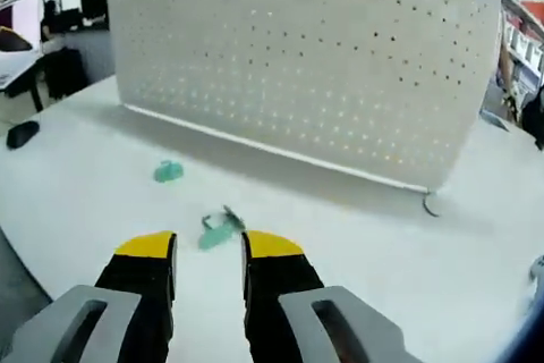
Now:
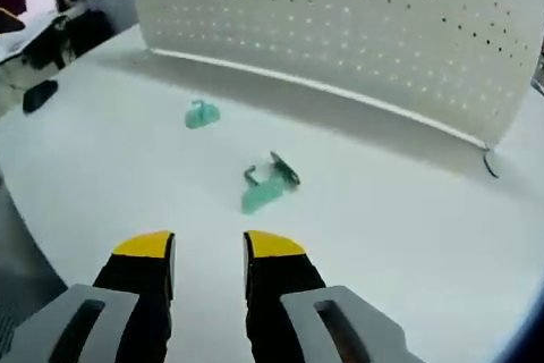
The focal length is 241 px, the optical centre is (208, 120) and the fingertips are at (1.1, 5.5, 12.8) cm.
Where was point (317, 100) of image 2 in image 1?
[267, 161]
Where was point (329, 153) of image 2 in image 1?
[272, 206]
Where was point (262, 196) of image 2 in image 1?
[215, 238]
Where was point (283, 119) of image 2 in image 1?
[237, 179]
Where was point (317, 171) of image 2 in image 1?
[263, 221]
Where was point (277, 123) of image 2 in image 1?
[231, 181]
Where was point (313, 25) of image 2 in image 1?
[269, 97]
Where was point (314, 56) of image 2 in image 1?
[267, 123]
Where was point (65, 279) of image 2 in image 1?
[52, 296]
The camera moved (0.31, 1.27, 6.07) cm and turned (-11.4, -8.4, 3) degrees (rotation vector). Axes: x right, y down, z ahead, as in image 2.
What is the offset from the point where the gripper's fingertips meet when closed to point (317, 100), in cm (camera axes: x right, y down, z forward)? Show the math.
In image 1: (267, 161)
Lens distortion: too large to triangulate
Depth ≈ 31.1 cm
Right of the camera ≈ 15.4 cm
Down from the camera ≈ -2.8 cm
Offset = (right, down, depth) - fingertips = (15.4, -2.8, 31.1) - (1.1, 5.5, 12.8) = (14.3, -8.3, 18.3) cm
Would closing now pinch that exact spot? no
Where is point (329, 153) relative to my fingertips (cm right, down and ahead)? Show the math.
In image 1: (272, 206)
Lens distortion: too large to triangulate
Depth ≈ 24.1 cm
Right of the camera ≈ 13.4 cm
Down from the camera ≈ 3.7 cm
Offset = (right, down, depth) - fingertips = (13.4, 3.7, 24.1) - (1.1, 5.5, 12.8) = (12.3, -1.8, 11.3) cm
Would closing now pinch that exact spot? no
